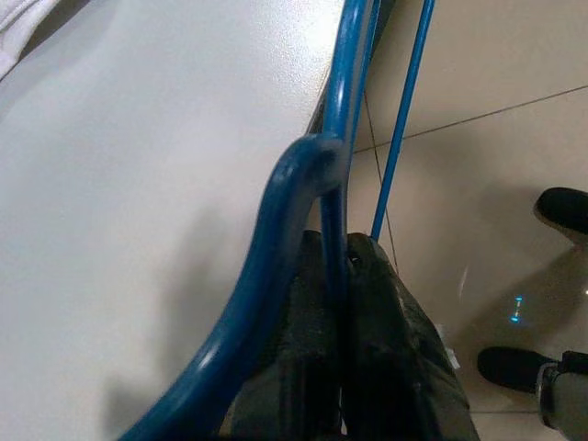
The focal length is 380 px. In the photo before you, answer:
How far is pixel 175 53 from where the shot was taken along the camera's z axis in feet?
0.462

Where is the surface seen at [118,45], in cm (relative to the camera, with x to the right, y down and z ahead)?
(-7.2, -7.1, 15.2)

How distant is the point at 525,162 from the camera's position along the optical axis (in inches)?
28.61

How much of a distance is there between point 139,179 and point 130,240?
23 millimetres

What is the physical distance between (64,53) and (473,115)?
80.6 cm

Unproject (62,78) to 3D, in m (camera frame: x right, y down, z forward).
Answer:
(-0.102, -0.062, 0.163)

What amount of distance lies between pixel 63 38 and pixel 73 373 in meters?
0.138

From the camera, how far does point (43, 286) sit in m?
0.150

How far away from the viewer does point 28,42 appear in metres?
0.164

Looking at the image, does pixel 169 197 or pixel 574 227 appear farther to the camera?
pixel 574 227

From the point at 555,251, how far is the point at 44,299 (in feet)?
2.551

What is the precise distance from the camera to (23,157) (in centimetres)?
16.7

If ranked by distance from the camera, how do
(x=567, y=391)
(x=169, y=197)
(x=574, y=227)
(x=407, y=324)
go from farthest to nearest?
1. (x=574, y=227)
2. (x=567, y=391)
3. (x=169, y=197)
4. (x=407, y=324)

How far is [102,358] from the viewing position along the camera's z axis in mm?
131

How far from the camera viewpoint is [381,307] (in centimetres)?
6.4

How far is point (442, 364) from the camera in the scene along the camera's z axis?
6.2 centimetres

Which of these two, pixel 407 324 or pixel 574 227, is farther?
pixel 574 227

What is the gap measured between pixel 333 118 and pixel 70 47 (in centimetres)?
15.4

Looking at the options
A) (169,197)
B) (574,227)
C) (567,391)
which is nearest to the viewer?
(169,197)

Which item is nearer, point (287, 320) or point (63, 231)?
point (287, 320)

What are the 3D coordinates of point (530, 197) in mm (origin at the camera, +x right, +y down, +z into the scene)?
(446, -42, 709)

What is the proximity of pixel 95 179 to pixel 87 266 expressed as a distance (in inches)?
1.35

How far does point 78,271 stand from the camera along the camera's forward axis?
0.472 ft
